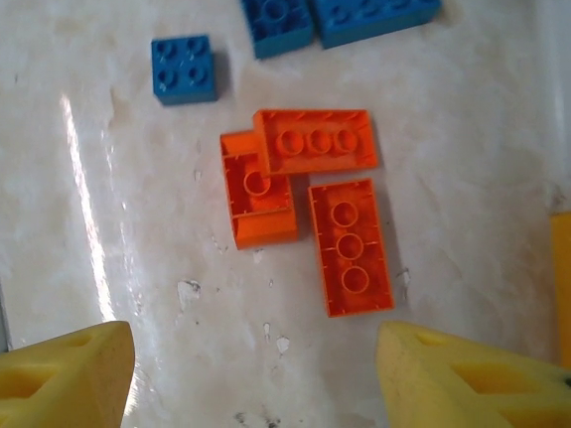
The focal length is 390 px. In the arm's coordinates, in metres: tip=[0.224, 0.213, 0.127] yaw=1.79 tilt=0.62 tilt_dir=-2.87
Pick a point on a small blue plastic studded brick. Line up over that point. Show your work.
Small blue plastic studded brick: pixel (184, 75)
Spot straight below the gripper: (262, 296)
Offset right in the image ≈ -0.040 m
Offset up in the image ≈ 0.115 m
Image right, in the arm's axes = (cos(yaw), sin(yaw)) = (cos(1.79), sin(1.79)) = (-0.217, 0.976)
Image up, in the arm's axes = (-sin(yaw), cos(yaw)) = (-0.976, -0.217)
Move = offset right × image right + offset up × image up = -0.040 × (-0.217, 0.976) + 0.115 × (-0.976, -0.217) = (-0.104, -0.064) m
Target = tip + move = (0.224, 0.213) + (-0.104, -0.064) = (0.120, 0.149) m
Distance to move = √((-0.104)² + (-0.064)²) = 0.122 m
Already lined up (within 0.02 m)? 0.122 ≥ 0.02, so no
